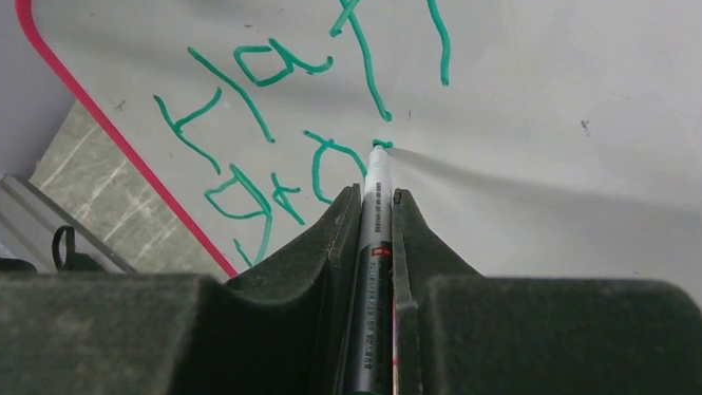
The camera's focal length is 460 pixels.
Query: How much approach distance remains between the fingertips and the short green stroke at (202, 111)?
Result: The short green stroke at (202, 111) is 5.7 centimetres ahead.
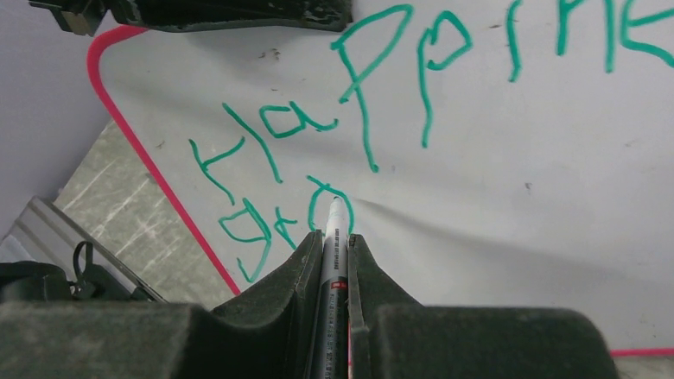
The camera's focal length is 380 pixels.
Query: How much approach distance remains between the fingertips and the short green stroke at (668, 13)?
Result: The short green stroke at (668, 13) is 5.9 centimetres ahead.
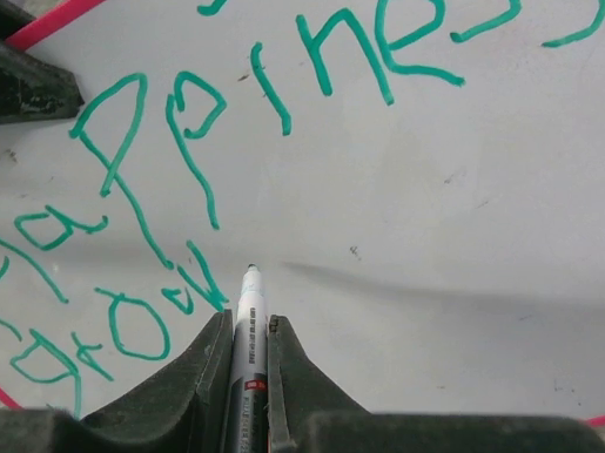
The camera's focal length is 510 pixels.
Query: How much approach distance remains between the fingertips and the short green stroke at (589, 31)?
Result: The short green stroke at (589, 31) is 7.5 centimetres ahead.
